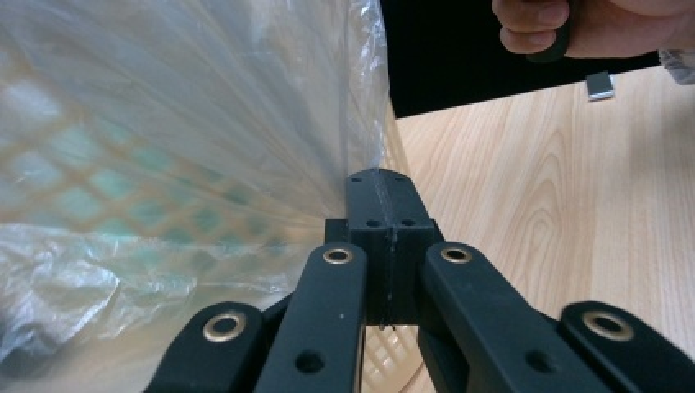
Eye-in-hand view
> From this vantage point, how far off is point (456, 125)? A rough figure will do.
Around 47 cm.
> From the camera's point of view, is point (663, 92) more than 70 cm away?
Nope.
> How far away does point (610, 20) sit from the point where this was shot? A rough figure will do.
Around 20 cm.
